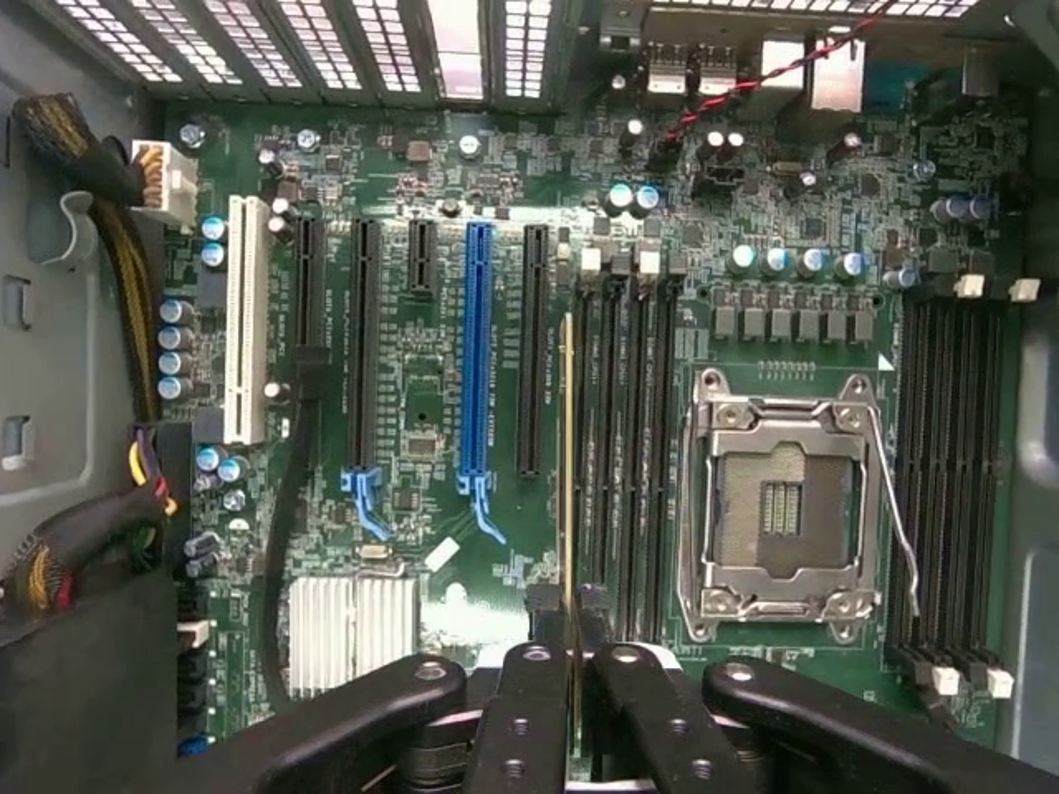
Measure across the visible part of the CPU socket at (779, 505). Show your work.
Actual size ≈ 8.3 cm
Edge pixels: (778, 620), (781, 397)
Apparent size = √((781 - 778)² + (620 - 397)²) = 223 px
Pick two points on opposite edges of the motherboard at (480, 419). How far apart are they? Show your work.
Actual size ≈ 31.8 cm
Edge pixels: (170, 417), (1012, 424)
Apparent size = √((1012 - 170)² + (424 - 417)²) = 842 px
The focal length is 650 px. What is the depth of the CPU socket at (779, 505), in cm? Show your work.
Depth = focal length × actual size / apparent size = 650 × 8.3 / 223 = 24.2 cm
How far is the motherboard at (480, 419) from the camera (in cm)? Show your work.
Depth = focal length × actual size / apparent size = 650 × 31.8 / 842 = 24.5 cm
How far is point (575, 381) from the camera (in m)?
0.239
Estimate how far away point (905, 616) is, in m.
0.244
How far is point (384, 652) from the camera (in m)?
0.235
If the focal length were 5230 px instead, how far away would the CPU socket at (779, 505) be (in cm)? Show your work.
Depth = focal length × actual size / apparent size = 5230 × 8.3 / 223 = 194.7 cm
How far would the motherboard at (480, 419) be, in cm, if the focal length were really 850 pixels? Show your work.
Depth = focal length × actual size / apparent size = 850 × 31.8 / 842 = 32.1 cm
